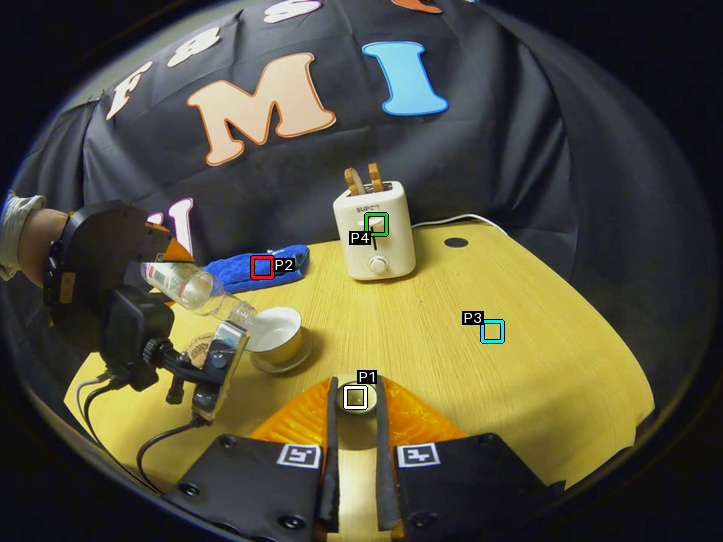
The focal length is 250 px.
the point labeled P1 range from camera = 123 millimetres
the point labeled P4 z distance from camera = 356 millimetres
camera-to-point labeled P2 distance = 516 millimetres
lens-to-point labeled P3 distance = 256 millimetres
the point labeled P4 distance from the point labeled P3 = 234 millimetres
